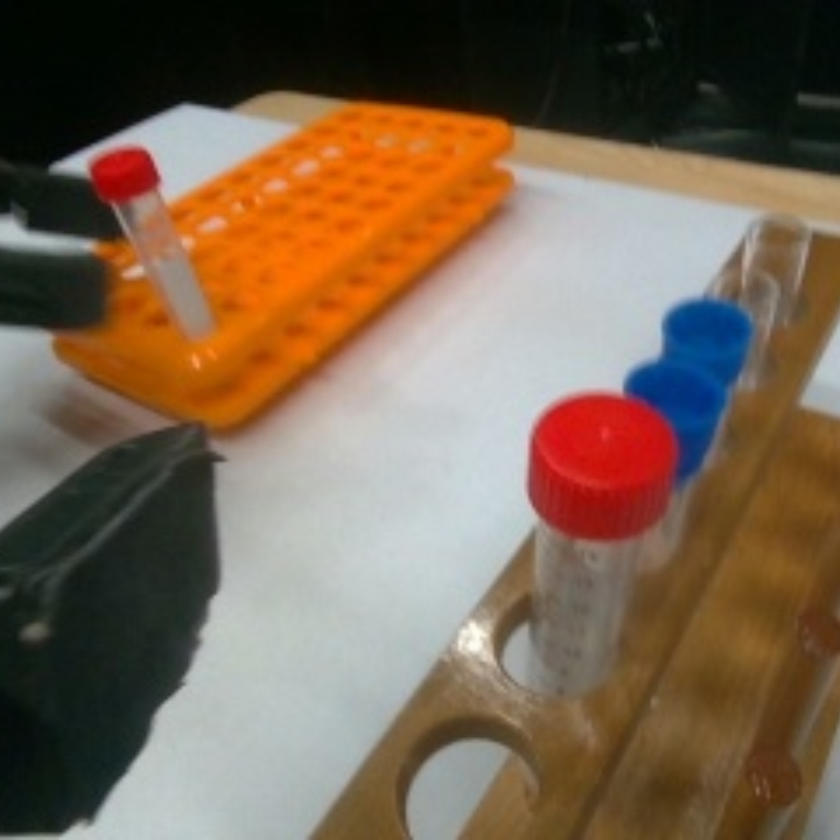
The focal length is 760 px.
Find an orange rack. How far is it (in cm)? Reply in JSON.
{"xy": [330, 218], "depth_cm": 36.2}
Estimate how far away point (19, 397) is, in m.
0.36
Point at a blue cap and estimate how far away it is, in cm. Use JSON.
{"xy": [666, 383], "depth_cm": 12.7}
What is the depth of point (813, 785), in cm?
17.9
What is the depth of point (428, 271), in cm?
40.6
